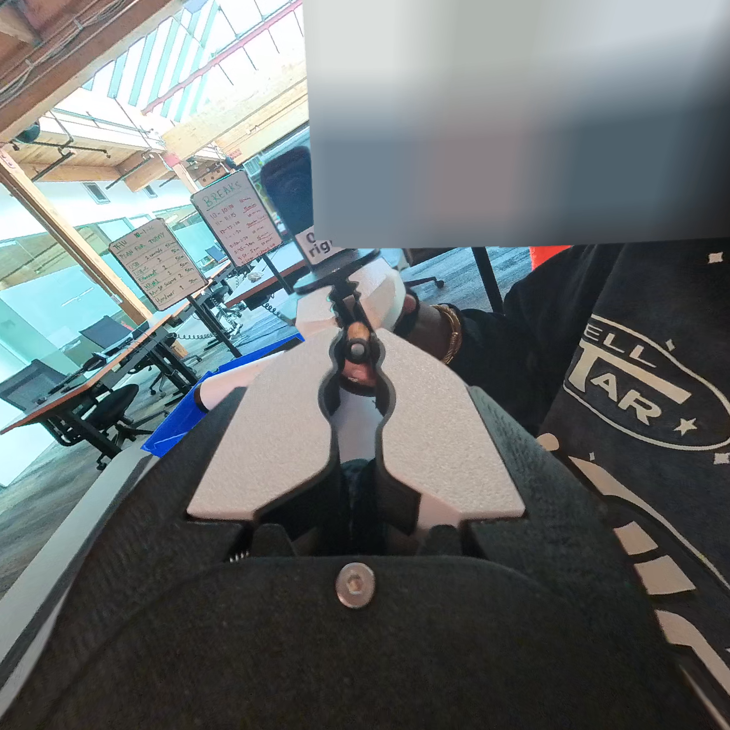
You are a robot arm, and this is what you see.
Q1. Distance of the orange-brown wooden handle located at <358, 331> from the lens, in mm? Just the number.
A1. 140

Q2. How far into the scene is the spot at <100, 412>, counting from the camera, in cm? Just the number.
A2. 257.2

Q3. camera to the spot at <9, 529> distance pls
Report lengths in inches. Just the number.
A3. 110.3

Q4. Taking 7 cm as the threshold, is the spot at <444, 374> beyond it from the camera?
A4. Yes.

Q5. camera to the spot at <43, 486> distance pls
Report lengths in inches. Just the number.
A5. 128.3

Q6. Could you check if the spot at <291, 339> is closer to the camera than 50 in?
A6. Yes.

